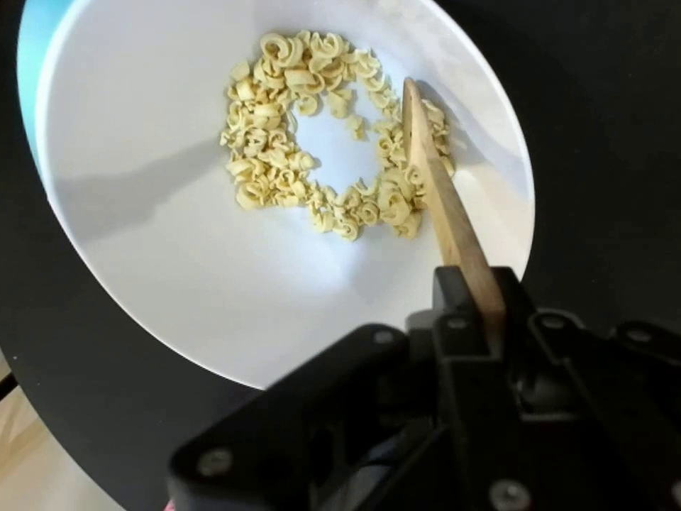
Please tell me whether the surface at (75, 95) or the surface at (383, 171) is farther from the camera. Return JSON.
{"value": "surface at (383, 171)"}
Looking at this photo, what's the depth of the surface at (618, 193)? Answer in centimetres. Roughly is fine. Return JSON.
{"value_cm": 41}
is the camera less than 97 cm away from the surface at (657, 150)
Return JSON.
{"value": true}
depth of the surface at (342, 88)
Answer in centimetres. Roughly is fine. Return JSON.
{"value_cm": 40}
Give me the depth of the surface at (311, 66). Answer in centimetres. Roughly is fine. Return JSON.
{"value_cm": 37}
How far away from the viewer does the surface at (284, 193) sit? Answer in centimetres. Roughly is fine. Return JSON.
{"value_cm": 45}
